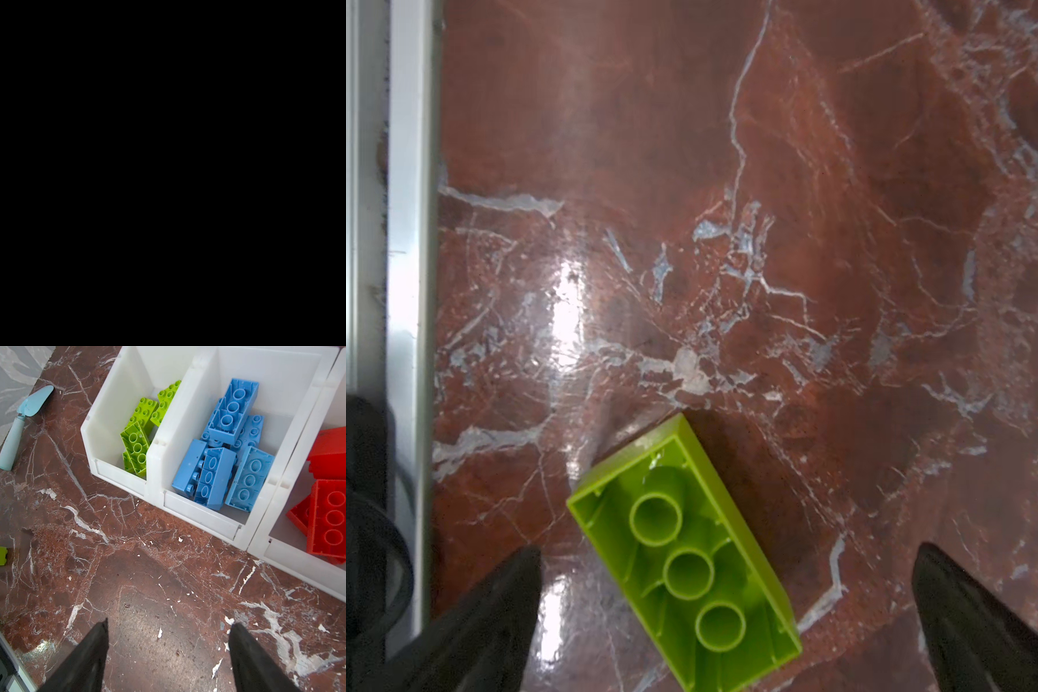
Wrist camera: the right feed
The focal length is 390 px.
how much to move the arm left or right and up or down so it lines up with the edge rail located at (411,179)
A. left: 8.4cm; down: 7.8cm
B. left: 8.4cm; up: 7.8cm
C. right: 8.4cm; up: 7.8cm
D. right: 8.4cm; down: 7.8cm
B
What is the Euclidean distance from the gripper fingertips to the lone green brick located at (681,557)?
1.2cm.
The edge rail located at (411,179): still ahead of the fingertips after they advance 9.7cm in the direction they face?
A. Yes
B. No
B
